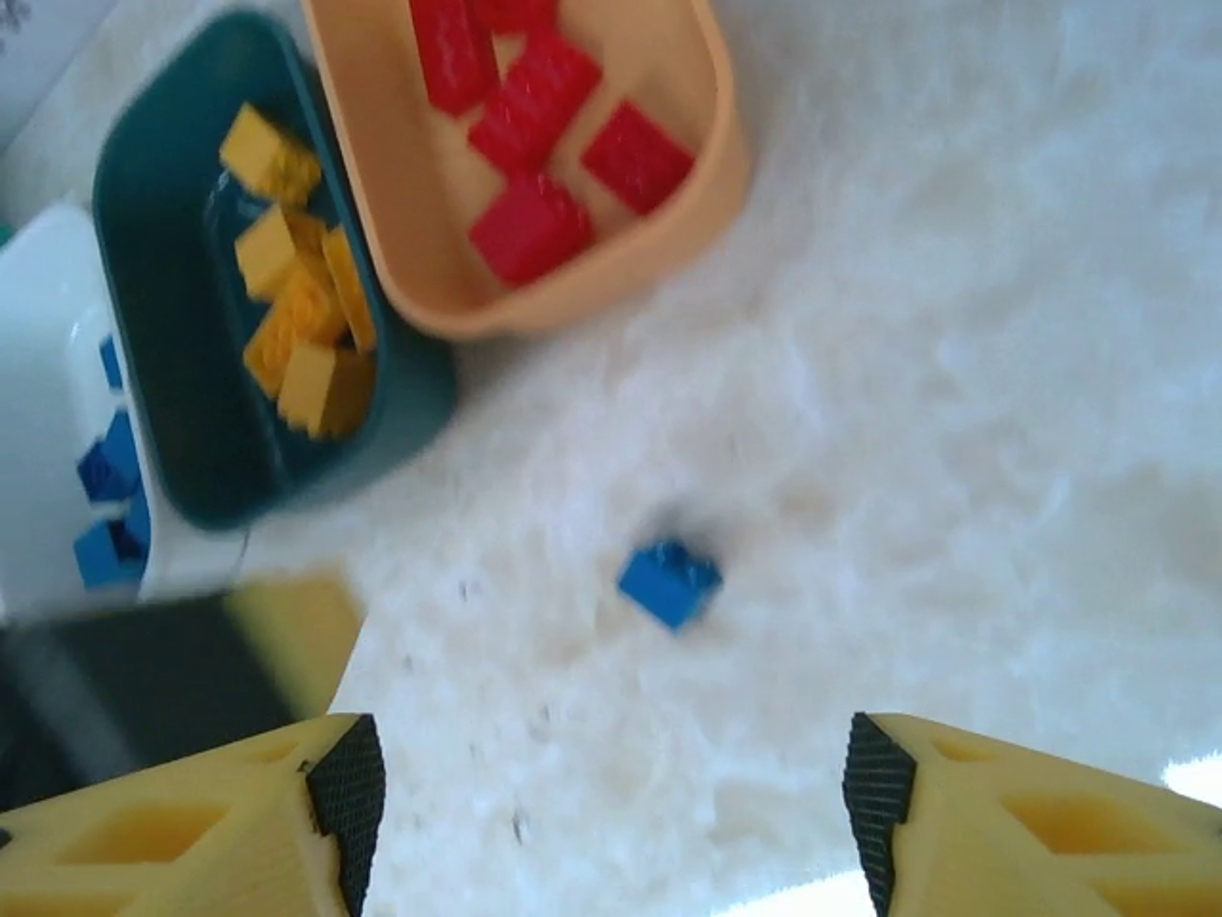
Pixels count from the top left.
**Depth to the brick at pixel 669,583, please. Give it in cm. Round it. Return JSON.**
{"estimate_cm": 29}

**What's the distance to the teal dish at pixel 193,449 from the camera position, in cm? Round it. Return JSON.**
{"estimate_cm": 40}

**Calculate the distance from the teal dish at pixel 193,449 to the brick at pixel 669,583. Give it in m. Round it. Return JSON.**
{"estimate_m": 0.27}

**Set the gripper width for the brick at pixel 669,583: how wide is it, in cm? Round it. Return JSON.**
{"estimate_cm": 4}

